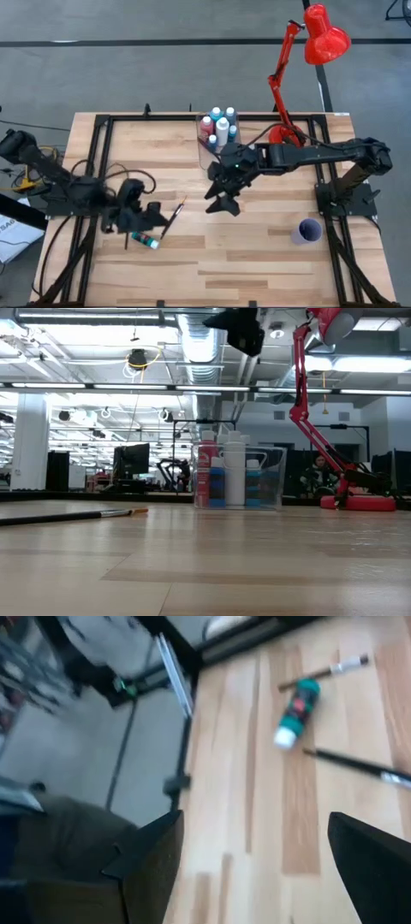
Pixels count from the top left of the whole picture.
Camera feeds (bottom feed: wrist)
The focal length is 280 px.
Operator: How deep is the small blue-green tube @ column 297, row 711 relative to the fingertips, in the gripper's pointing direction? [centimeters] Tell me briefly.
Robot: Around 29.5 centimeters to go.
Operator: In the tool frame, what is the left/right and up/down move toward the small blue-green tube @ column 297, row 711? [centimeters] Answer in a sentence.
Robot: That's 7.9 centimeters to the right and 0.2 centimeters up.
